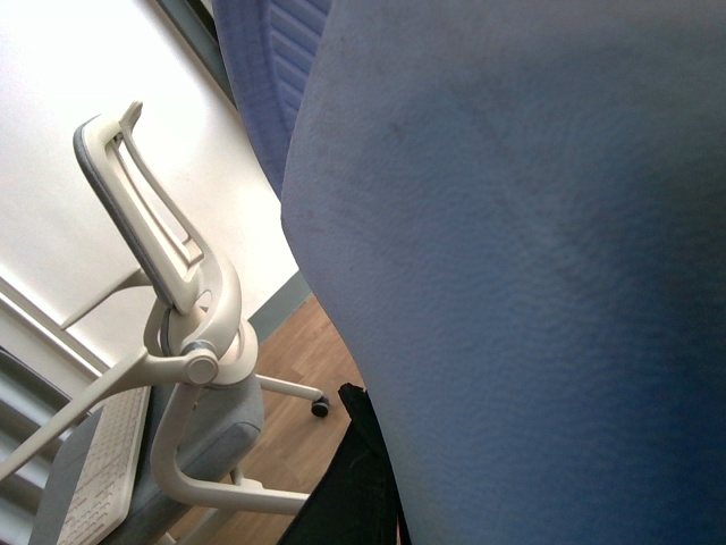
- Which is further into the scene, the spot at pixel (503, 241) or the spot at pixel (169, 492)? Answer in JSON.
- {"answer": "spot at pixel (169, 492)"}
- Tell me which of the spot at pixel (477, 403) and the spot at pixel (142, 426) is more distant from the lens. Answer in JSON.
- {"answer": "spot at pixel (142, 426)"}
- Please tell me the depth of the spot at pixel (377, 417) as seen from the camera. I need it in centimeters. Answer in JSON.
- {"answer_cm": 7.9}
- Quick sanity check: the spot at pixel (559, 82) more than 4 cm out from the camera? Answer in JSON.
- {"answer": true}
- So how far away from us is the spot at pixel (558, 66) in this picture, in centimeters? Answer in JSON.
- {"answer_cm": 6.9}
- Estimate the real-world distance between the spot at pixel (142, 426) and the spot at pixel (503, 241). I need it in centimeters. Answer in JSON.
- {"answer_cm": 75.7}
- How far does the spot at pixel (559, 82) sit from the spot at pixel (477, 403), in centimeters? Answer in JSON.
- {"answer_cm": 5.0}
